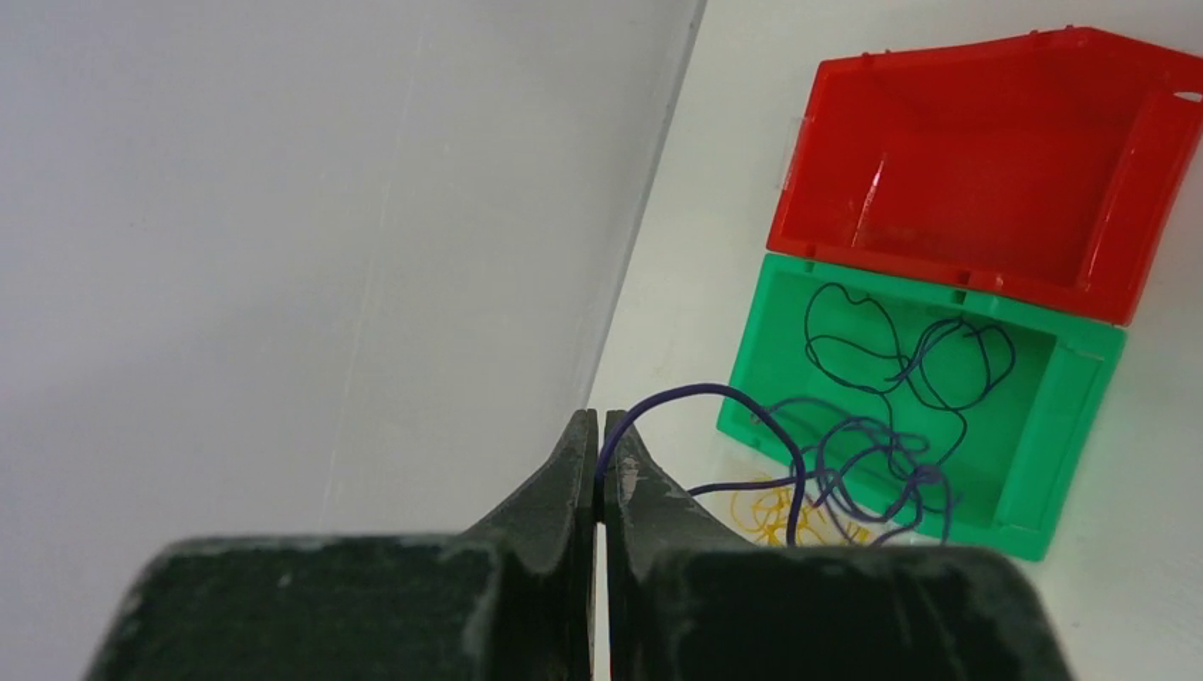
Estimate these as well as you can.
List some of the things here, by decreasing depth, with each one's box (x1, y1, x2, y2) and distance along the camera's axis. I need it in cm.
- red plastic bin: [767, 27, 1203, 325]; 33.9 cm
- green plastic bin: [718, 254, 1125, 560]; 29.6 cm

